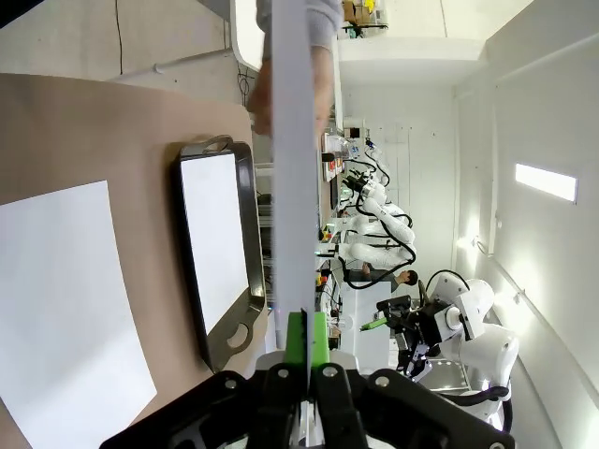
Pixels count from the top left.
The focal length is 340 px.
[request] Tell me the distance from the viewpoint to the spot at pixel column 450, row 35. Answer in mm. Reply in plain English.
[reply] In camera coordinates, the spot at pixel column 450, row 35 has a depth of 2982 mm.
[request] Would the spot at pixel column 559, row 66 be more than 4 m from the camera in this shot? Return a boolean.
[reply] false
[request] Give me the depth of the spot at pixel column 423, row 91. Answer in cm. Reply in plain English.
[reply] The spot at pixel column 423, row 91 is at a depth of 380.9 cm.
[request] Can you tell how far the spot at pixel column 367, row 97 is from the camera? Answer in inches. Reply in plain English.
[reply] The camera sees the spot at pixel column 367, row 97 at a depth of 156.4 in.
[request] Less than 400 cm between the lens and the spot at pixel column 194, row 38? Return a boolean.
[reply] true
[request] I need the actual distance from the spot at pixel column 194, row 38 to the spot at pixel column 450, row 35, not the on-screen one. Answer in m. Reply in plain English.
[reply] The spot at pixel column 450, row 35 lies at a distance from the spot at pixel column 194, row 38 of about 2.648 m.
